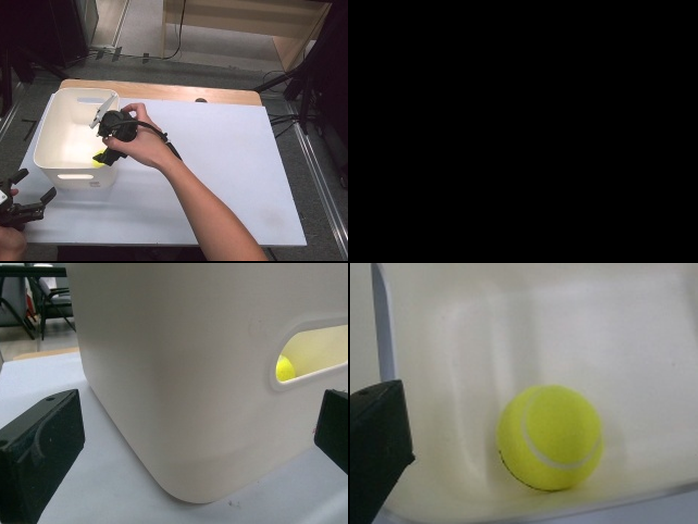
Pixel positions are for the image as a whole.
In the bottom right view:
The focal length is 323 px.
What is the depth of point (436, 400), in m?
0.236
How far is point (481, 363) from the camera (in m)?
0.256
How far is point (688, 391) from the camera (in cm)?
25.9
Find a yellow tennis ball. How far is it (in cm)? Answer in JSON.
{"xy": [550, 437], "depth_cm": 20.3}
